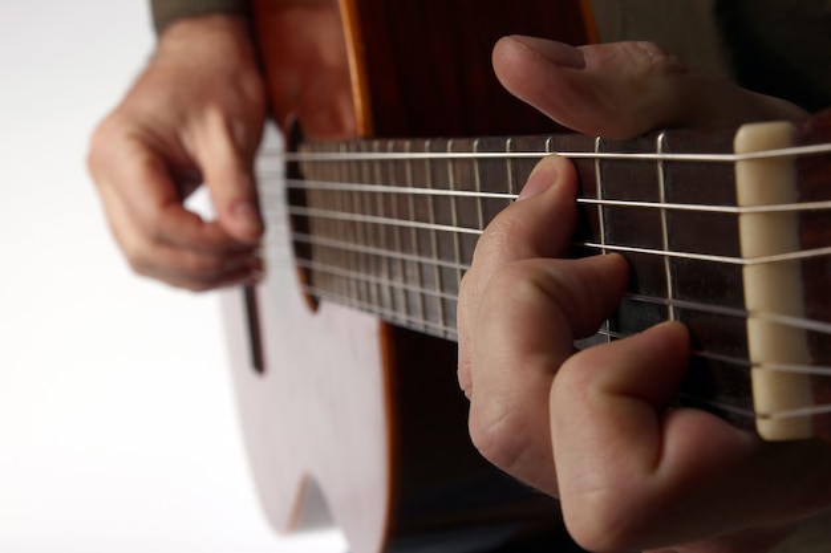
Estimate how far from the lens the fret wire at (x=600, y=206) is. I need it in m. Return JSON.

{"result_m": 0.387}

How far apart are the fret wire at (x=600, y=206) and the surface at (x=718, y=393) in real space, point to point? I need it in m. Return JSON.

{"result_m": 0.052}

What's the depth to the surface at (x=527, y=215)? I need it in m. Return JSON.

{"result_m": 0.393}

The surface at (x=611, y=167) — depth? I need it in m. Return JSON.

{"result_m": 0.379}

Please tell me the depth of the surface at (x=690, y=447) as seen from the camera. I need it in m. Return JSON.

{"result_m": 0.346}

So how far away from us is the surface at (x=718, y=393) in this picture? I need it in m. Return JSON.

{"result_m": 0.355}

